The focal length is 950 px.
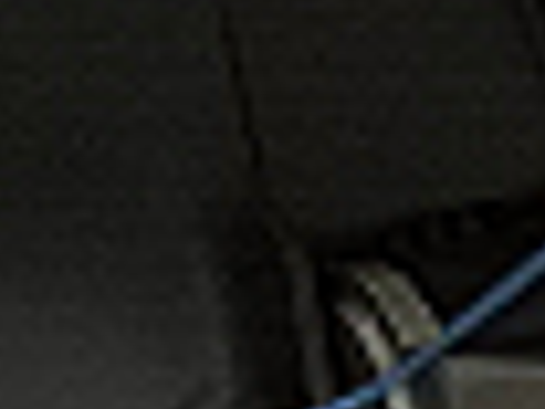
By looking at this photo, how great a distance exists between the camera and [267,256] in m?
0.415

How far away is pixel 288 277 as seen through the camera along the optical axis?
0.388 metres

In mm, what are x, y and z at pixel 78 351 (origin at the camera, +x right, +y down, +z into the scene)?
(-82, 62, 399)

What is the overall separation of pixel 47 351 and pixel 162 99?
0.395 feet

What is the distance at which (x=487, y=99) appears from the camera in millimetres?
499

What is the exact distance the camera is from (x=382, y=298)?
1.188 ft

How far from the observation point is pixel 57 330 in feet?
1.308

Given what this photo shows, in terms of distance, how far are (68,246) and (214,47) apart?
0.111m

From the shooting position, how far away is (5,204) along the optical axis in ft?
1.321

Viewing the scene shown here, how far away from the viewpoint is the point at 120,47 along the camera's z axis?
42.3 centimetres

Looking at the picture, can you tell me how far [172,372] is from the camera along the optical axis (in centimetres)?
40.3

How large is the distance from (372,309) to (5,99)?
0.181 m

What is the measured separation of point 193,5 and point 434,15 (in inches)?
5.49

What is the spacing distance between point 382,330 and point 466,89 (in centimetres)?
18.6

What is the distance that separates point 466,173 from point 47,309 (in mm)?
220

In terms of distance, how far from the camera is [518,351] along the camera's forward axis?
31.5 centimetres

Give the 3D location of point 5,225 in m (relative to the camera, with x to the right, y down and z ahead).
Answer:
(-0.114, 0.009, 0.402)

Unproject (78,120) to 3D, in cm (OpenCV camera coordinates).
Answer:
(-8.5, -3.7, 41.4)
